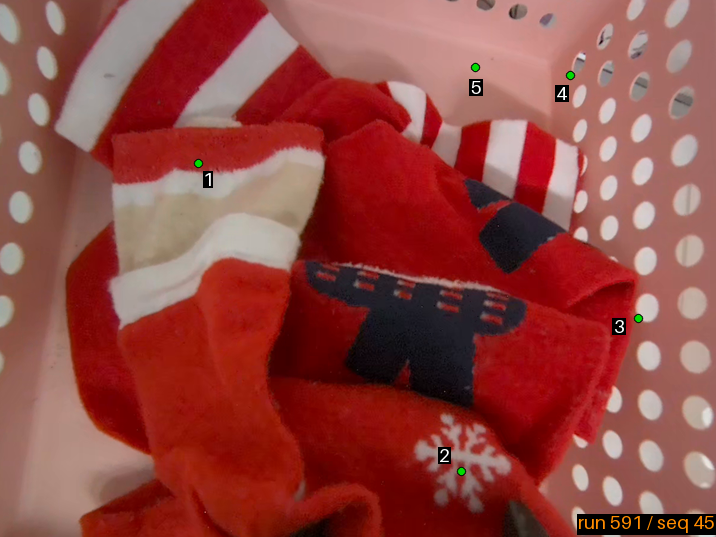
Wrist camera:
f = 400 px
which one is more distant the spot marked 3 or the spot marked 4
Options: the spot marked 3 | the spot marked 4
the spot marked 4
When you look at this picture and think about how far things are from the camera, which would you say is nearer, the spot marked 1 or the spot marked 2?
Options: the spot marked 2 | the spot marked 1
the spot marked 2
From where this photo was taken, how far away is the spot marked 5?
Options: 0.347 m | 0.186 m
0.186 m
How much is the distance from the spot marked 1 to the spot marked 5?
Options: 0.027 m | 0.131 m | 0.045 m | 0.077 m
0.131 m
